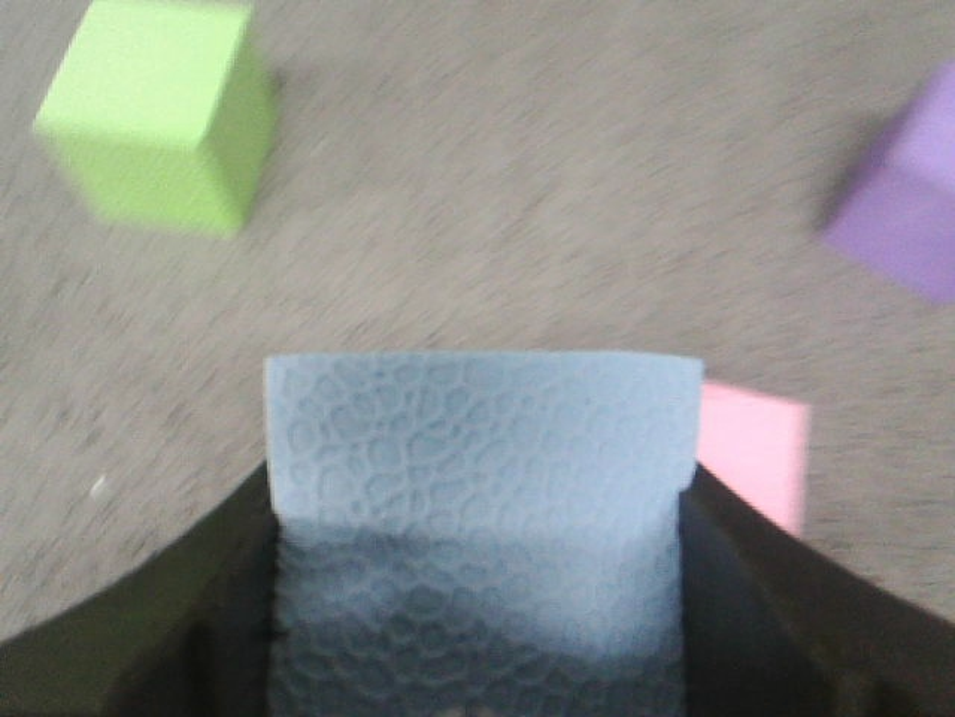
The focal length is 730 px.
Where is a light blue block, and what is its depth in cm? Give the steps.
Position in the image: (475, 504)
Edge pixels: (282, 534), (676, 534)
Apparent size = 676 − 282 = 394 px
Real size ≈ 5.1 cm
Distance = focal length × real size / apparent size = 730 × 5.1 / 394 = 9.4 cm
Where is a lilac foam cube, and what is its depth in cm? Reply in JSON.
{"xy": [893, 223], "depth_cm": 29.5}
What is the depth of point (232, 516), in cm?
9.3
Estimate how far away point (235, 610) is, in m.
0.08
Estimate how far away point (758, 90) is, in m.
0.36
